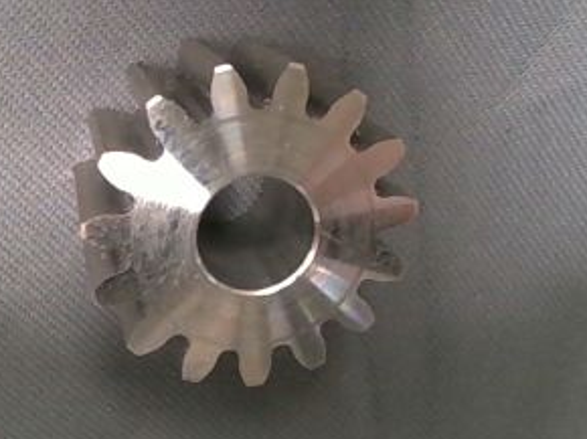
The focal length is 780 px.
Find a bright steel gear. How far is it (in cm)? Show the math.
Position in the image: (233, 217)
Opposite edges: (95, 151), (367, 281)
Size in pixels = sqrt((367 - 95)^2 + (281 - 151)^2) = 301 px
Actual size ≈ 4.1 cm
Depth = focal length * actual size / size in pixels = 780 * 4.1 / 301 = 10.6 cm
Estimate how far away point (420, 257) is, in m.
0.137
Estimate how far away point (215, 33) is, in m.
0.118
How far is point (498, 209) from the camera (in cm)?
13.7
